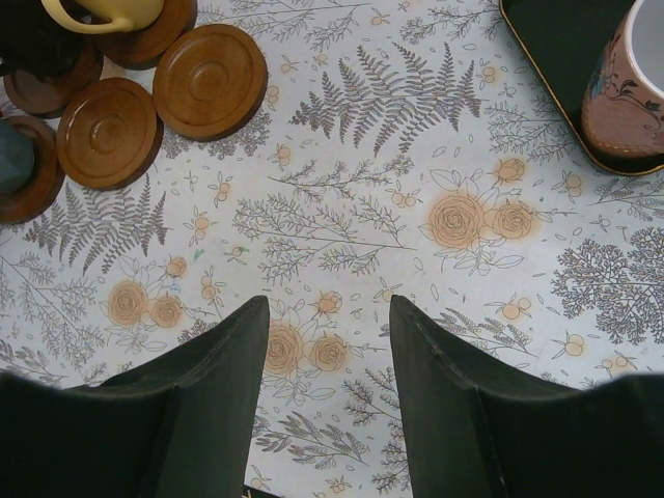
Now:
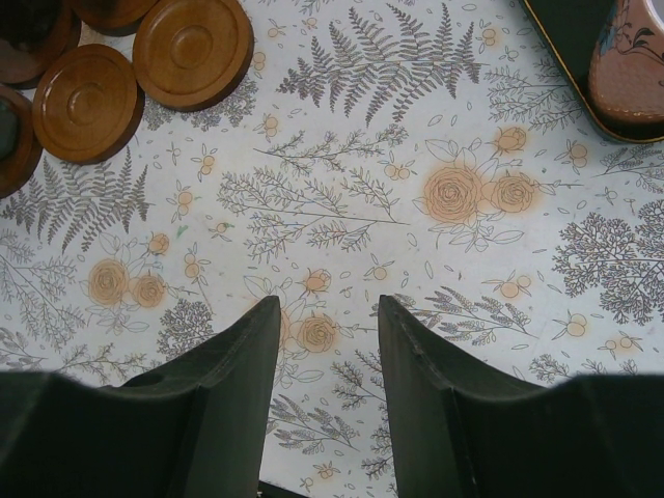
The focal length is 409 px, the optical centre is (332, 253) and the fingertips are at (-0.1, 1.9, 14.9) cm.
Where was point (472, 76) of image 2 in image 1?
[473, 110]
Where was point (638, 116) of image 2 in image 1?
[627, 152]
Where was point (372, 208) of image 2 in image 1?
[381, 233]
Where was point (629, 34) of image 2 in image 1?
[616, 84]
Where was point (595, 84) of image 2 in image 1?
[587, 122]
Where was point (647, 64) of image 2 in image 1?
[633, 110]
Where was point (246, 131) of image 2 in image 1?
[260, 160]
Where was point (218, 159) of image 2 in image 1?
[233, 186]
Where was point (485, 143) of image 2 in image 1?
[486, 173]
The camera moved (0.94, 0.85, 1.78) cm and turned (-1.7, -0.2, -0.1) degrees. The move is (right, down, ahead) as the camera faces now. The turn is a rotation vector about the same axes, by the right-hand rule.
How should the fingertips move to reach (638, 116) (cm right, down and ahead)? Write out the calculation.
In image 1: (627, 152)
Lens distortion: small
Corrected for the turn = (627, 152) rotated by (1.7, 0.2, 0.1) degrees = (632, 139)
Disparity in y = 139 − 116 = 23 px
Pixels from centre = 139 − 253 = -114 px
Depth = (focal length × move down − pixels from centre × move ahead) ÷ disparity = (409 × 0.85 − (-114) × 1.78) ÷ 23 = (347.65 − (-202.92)) ÷ 23 = 550.57 ÷ 23 = 23.9 cm
Right of the camera ≈ 18.1 cm
Down from the camera ≈ -8.2 cm
From the fingertips = (right, down, depth) − fingertips = (18.1, -8.2, 23.9) − (-0.1, 1.9, 14.9) = (18.2, -10.1, 9.0) cm
Between the fingers? no
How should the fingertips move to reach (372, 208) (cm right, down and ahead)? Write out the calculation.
In image 1: (381, 233)
Lens distortion: small
Corrected for the turn = (381, 233) rotated by (1.7, 0.2, 0.1) degrees = (383, 221)
Disparity in y = 221 − 208 = 13 px
Pixels from centre = 221 − 253 = -32 px
Depth = (focal length × move down − pixels from centre × move ahead) ÷ disparity = (409 × 0.85 − (-32) × 1.78) ÷ 13 = (347.65 − (-56.96)) ÷ 13 = 404.61 ÷ 13 = 31.1 cm
Right of the camera = (x − centre x) × depth ÷ focal length = (372 − 332) × 31.1 ÷ 409 = 3.0 cm
Down from the camera = (y − centre y) × depth ÷ focal length = (208 − 253) × 31.1 ÷ 409 = -3.4 cm
From the fingertips = (right, down, depth) − fingertips = (3.0, -3.4, 31.1) − (-0.1, 1.9, 14.9) = (3.1, -5.3, 16.2) cm
Between the fingers? no
